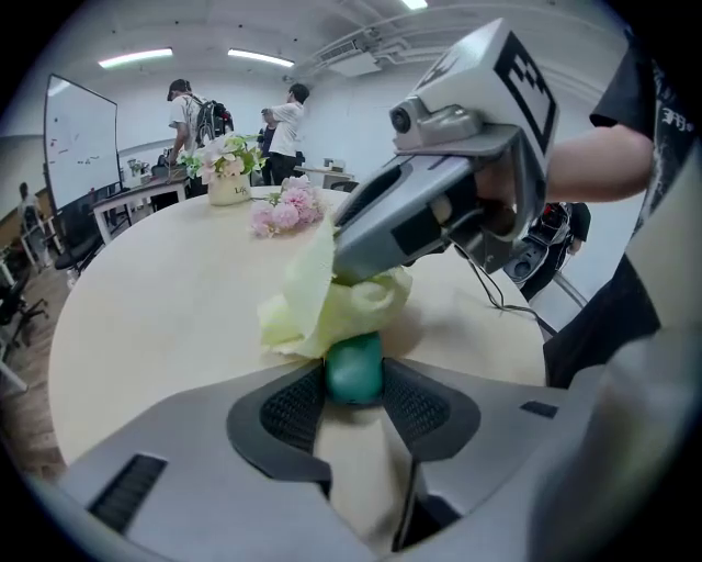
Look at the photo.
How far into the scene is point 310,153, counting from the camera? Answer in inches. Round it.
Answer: 153
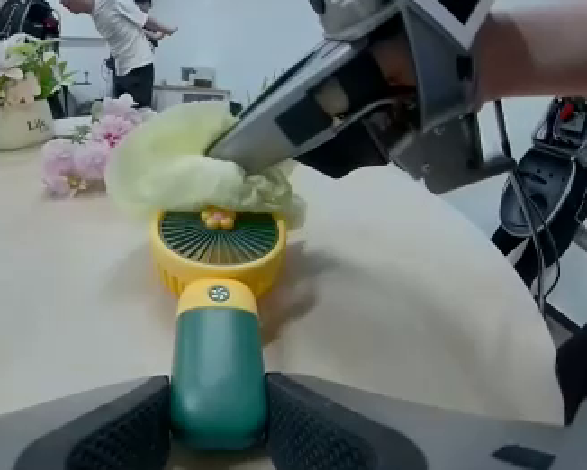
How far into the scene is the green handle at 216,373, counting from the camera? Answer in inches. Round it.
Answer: 4
